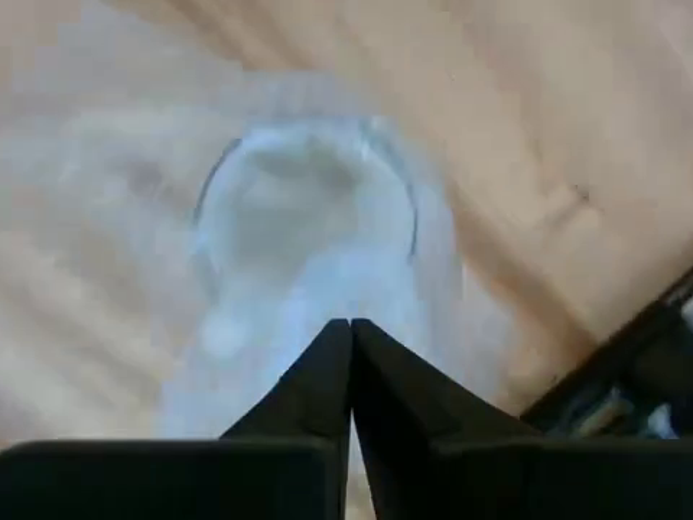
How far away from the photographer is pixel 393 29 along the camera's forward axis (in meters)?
0.267

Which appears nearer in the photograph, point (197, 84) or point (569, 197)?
point (197, 84)

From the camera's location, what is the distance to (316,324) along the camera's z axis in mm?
280

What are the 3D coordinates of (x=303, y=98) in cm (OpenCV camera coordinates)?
(-2.5, -9.2, 26.8)

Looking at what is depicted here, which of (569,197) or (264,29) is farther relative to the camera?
(569,197)

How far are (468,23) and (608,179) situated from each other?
13.3 centimetres

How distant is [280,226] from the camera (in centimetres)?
27.0

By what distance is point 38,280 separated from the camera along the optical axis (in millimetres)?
270

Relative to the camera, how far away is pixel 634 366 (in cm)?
31.4

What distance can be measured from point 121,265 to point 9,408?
0.125m

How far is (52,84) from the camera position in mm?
246

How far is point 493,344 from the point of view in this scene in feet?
1.073

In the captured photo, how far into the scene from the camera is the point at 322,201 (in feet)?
0.893

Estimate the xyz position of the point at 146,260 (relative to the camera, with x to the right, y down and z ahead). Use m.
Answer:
(-0.122, 0.000, 0.277)

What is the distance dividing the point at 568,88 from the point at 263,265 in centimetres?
21.0

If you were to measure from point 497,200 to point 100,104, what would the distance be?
0.242m
